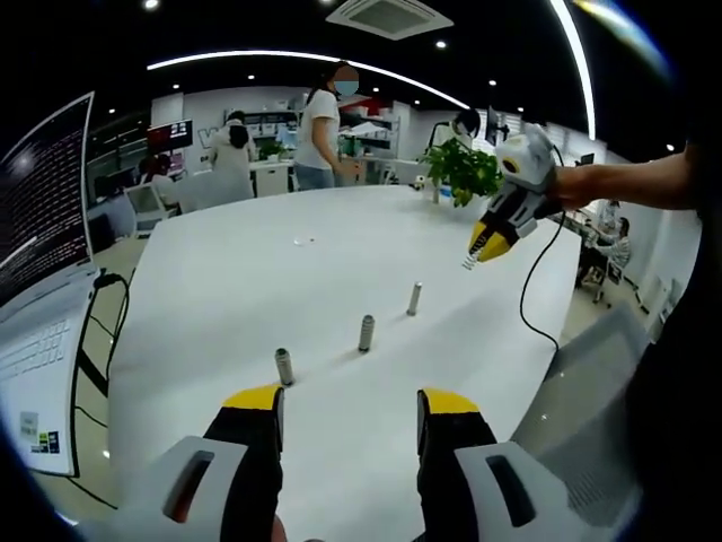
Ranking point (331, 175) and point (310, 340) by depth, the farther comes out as point (331, 175).
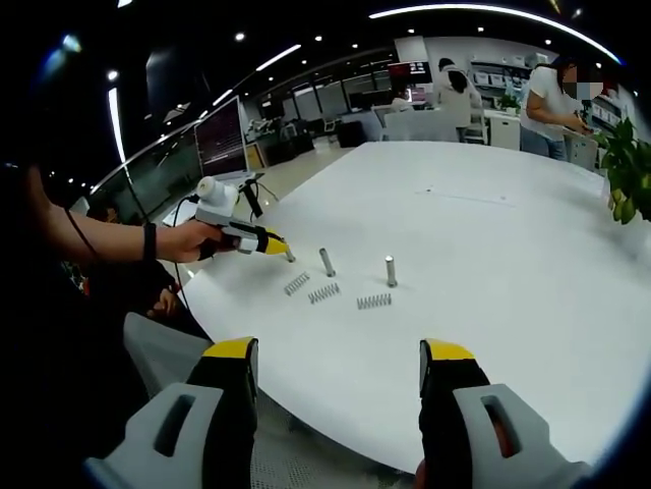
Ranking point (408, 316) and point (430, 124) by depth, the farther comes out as point (430, 124).
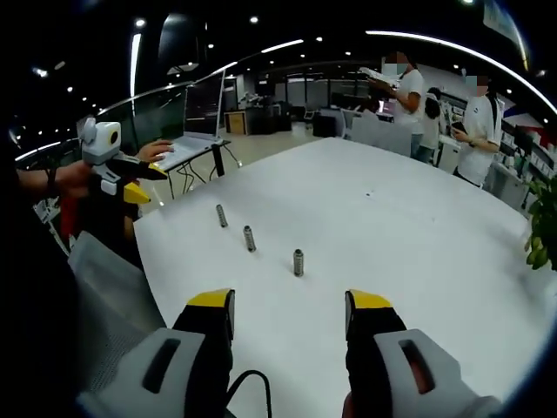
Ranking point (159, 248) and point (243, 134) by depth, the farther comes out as point (243, 134).
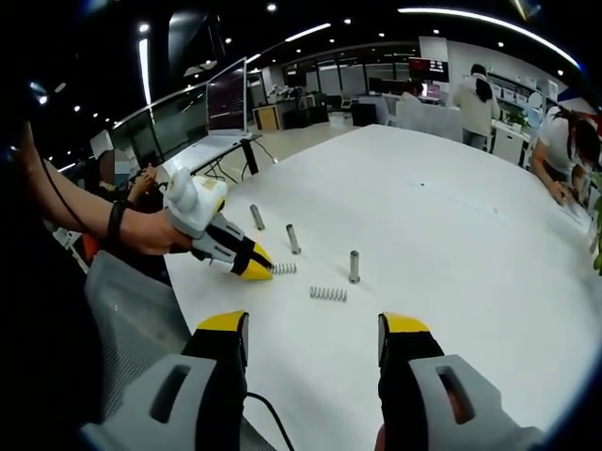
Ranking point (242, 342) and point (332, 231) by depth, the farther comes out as point (332, 231).
